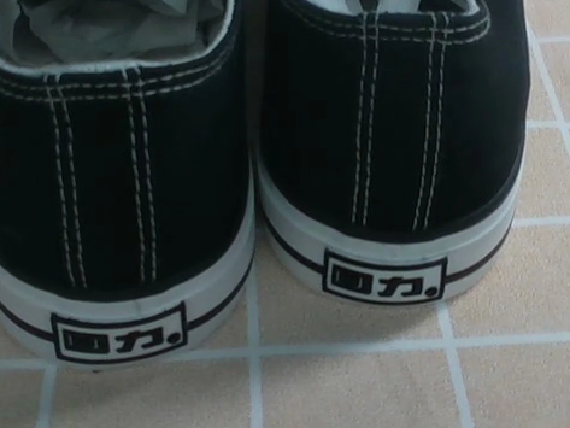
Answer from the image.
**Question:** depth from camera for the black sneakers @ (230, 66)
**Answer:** 24.5 cm

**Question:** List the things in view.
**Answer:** A pair of black shoes with white soles and pale stuffing inside, on a beige floor with a grid of white lines.

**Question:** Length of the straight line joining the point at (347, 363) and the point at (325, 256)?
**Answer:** 2.7 cm

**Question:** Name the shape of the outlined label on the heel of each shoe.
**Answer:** A rectangle

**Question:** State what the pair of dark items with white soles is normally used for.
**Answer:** They are worn on the feet for walking and protection.

